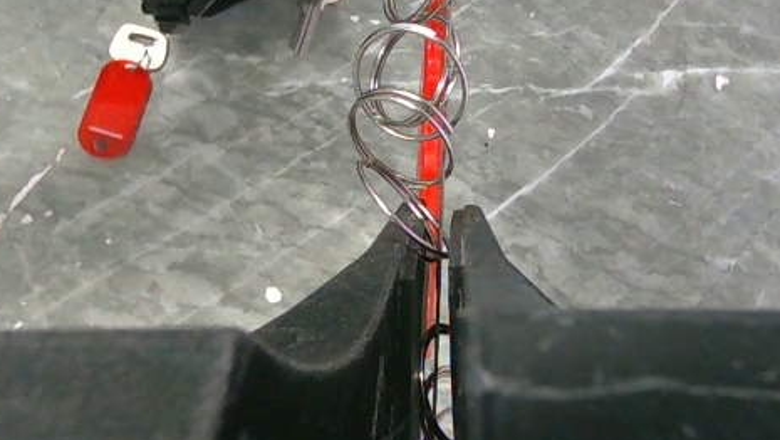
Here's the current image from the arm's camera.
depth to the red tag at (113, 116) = 0.297 meters
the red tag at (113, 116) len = 0.046 meters
